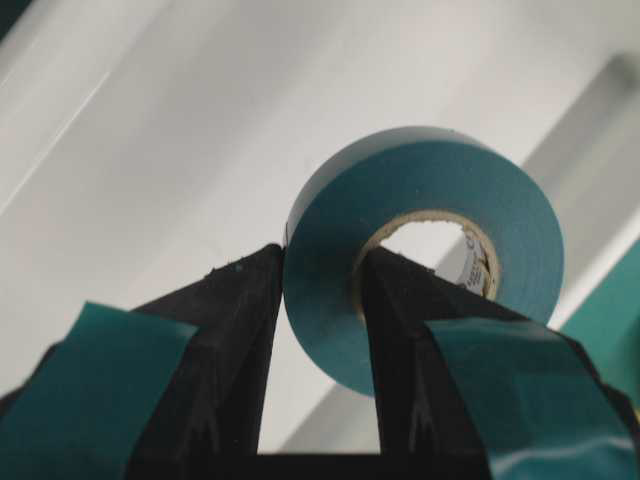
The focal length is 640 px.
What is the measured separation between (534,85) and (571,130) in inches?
1.02

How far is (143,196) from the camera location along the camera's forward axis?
25.6 centimetres

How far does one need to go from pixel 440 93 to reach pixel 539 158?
0.05 metres

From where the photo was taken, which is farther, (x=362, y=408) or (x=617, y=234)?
(x=362, y=408)

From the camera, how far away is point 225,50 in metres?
0.25

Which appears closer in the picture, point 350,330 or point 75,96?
point 350,330

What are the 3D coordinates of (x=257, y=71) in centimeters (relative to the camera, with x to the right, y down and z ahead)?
(-2.1, -6.5, 25.3)

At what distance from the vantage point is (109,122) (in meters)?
0.25

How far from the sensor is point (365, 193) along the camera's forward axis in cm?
14.3

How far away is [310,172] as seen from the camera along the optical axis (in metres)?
0.26

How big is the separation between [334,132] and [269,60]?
39 mm

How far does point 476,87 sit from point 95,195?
0.16 metres

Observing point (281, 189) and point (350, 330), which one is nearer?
point (350, 330)

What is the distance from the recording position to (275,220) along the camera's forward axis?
0.867ft

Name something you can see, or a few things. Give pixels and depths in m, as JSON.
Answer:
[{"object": "teal tape roll", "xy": [431, 250], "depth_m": 0.275}]

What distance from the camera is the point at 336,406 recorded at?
0.28m

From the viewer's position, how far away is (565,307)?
251mm

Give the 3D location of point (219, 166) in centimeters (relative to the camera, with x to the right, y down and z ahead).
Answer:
(-3.7, -2.8, 25.8)
